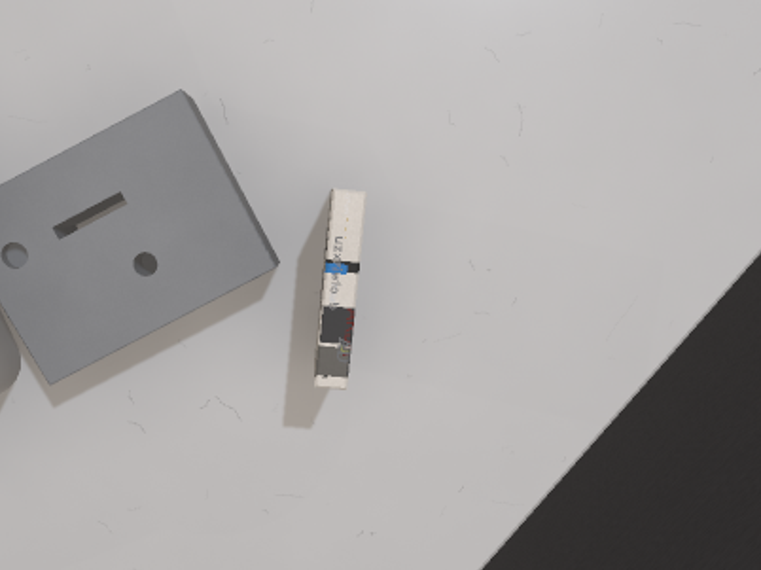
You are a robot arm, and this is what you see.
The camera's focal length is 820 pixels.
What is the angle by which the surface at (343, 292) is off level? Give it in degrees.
1 degree

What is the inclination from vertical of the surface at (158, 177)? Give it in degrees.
90 degrees

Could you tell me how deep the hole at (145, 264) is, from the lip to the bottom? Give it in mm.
14 mm

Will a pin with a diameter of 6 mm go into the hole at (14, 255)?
yes

